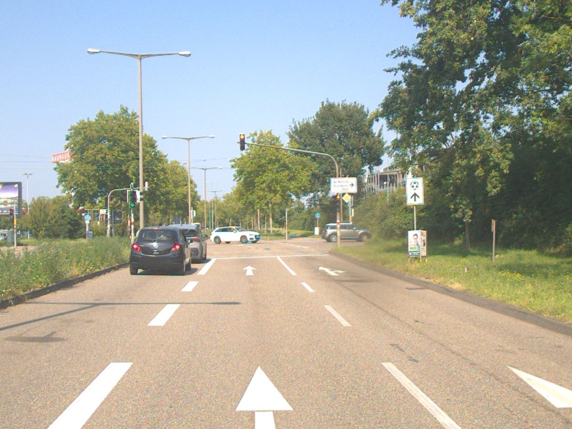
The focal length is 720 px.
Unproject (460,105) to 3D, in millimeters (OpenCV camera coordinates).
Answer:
(6129, -3662, 25521)

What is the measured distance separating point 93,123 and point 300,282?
63703mm

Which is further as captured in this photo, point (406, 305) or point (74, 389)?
point (406, 305)

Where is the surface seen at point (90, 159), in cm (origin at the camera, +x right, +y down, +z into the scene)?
(-1990, -531, 7384)

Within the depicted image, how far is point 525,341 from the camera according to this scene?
9.88 meters

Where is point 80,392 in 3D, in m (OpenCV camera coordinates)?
(-1.93, 1.59, 6.78)

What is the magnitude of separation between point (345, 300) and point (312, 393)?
8.88 meters

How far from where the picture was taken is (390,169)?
2919 centimetres

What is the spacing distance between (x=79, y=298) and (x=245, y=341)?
6.62 metres

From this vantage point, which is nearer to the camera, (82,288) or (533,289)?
(533,289)

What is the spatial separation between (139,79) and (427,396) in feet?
111

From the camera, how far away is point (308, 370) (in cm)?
794

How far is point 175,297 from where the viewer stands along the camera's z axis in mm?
15629

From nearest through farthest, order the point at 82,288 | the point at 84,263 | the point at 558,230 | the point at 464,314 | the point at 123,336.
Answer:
the point at 123,336 → the point at 464,314 → the point at 82,288 → the point at 84,263 → the point at 558,230

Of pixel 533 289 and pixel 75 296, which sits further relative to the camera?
pixel 75 296

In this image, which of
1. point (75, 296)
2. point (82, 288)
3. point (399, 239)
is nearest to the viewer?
point (75, 296)

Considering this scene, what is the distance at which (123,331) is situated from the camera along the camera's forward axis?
1068 cm

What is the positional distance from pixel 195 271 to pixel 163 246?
2.64 meters

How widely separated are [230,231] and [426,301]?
4872 cm

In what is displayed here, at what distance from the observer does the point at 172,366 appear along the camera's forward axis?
8.04m

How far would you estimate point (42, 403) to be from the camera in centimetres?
635

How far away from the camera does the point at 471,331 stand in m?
10.8

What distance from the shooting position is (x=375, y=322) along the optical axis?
11.9m
